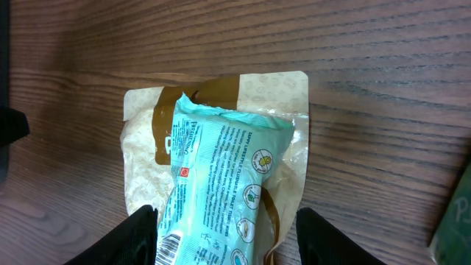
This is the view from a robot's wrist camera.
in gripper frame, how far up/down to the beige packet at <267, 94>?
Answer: up 1.1 inches
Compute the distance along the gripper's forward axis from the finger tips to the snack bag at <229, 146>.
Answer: 1.6 inches
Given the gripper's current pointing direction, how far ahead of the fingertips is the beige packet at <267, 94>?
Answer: 3.1 inches
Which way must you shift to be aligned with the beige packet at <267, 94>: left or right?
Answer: right
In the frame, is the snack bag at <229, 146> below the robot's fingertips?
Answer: no
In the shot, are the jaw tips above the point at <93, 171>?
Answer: no
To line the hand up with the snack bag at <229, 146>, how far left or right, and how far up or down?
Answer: left 0.1 inches, then up 0.4 inches
